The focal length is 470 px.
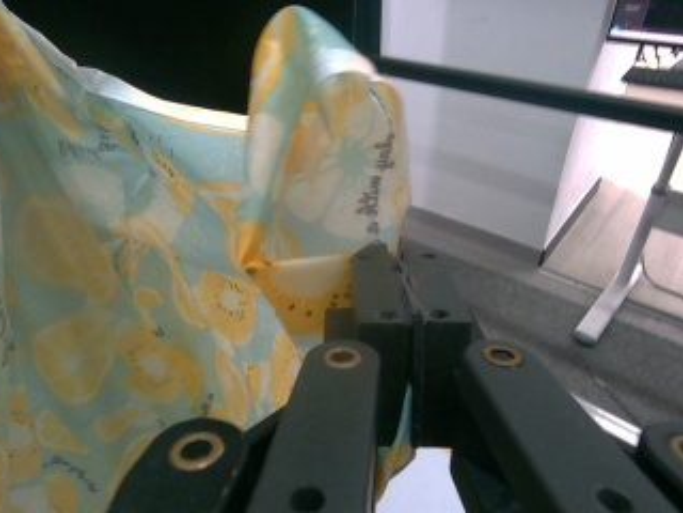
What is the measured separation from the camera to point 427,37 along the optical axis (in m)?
1.539

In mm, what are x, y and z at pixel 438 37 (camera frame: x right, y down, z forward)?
(321, -722, 1518)

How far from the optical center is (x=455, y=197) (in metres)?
1.863

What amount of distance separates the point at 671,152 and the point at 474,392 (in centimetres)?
165.0

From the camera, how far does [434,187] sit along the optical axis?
190.4cm

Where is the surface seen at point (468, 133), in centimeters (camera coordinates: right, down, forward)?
(46.6, -45.0, 168.8)

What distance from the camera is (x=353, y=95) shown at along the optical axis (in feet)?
0.365

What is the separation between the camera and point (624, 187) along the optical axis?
2.241m

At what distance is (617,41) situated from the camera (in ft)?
4.060

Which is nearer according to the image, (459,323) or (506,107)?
(459,323)

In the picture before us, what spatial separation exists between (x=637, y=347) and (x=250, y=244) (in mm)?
1624

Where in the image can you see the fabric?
(114, 278)

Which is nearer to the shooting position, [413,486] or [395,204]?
[395,204]

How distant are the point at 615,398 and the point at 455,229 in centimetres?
87.0

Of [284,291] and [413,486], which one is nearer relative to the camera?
[284,291]

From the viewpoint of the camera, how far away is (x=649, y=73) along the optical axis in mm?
1201

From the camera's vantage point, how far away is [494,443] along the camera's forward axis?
2.35 inches

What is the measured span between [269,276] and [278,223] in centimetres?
1.8
